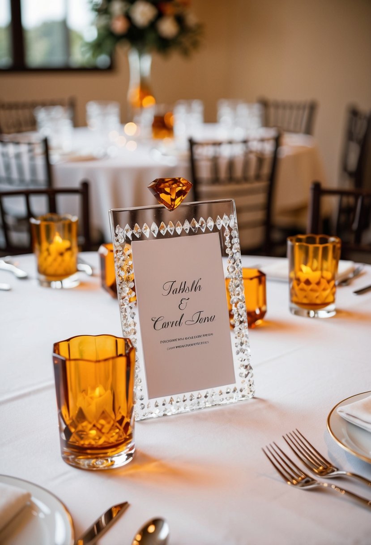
est. distance the beige card insert at (182, 314) to the amber glass votive holder at (95, 400): 0.121 m
longest side of the beige card insert at (182, 314): 0.128 m
object length the amber glass votive holder at (95, 400): 0.099 m
gripper opening for the beige card insert at (182, 314): 0.072 m
width of the amber glass votive holder at (95, 400) in scene: 0.057 m
